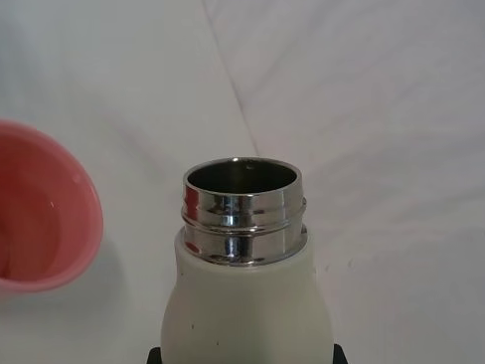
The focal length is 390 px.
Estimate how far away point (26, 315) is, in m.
0.22
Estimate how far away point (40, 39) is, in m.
0.30
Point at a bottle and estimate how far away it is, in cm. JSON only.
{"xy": [248, 342], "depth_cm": 12.9}
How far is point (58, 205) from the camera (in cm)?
18.7
